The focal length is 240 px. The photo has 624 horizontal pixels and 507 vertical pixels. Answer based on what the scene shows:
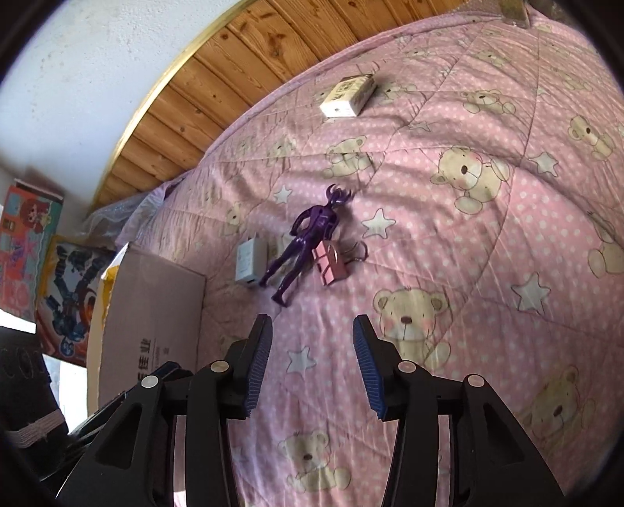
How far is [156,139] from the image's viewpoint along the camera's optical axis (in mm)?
475

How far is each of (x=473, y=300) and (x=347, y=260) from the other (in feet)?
0.333

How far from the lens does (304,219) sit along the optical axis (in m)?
0.236

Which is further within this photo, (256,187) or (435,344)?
(256,187)

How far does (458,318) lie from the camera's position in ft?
0.414

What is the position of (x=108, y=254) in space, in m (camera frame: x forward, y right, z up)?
(0.664, -0.741, 0.017)

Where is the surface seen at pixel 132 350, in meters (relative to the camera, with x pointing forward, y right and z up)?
(0.190, -0.185, -0.097)

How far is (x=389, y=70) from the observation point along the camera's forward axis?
26.2 centimetres

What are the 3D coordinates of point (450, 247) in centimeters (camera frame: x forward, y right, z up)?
(14.5, 9.8, 0.8)

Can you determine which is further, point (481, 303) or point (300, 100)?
point (300, 100)

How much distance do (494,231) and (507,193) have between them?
3.2 cm

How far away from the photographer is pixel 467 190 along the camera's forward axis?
14.7cm

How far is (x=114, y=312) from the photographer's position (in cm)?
18.4

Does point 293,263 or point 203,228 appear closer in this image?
point 293,263

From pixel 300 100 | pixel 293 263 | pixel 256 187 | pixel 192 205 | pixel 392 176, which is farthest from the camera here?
pixel 192 205

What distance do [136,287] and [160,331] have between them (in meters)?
0.056

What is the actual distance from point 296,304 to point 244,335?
70 millimetres

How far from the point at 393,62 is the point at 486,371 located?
40.9cm

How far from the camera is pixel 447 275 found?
0.141 metres

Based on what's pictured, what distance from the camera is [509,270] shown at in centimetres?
11.4

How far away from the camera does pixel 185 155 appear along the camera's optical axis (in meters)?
0.539

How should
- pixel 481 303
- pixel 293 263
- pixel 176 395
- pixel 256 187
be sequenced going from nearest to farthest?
pixel 176 395, pixel 481 303, pixel 293 263, pixel 256 187

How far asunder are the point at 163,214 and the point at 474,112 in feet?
2.228
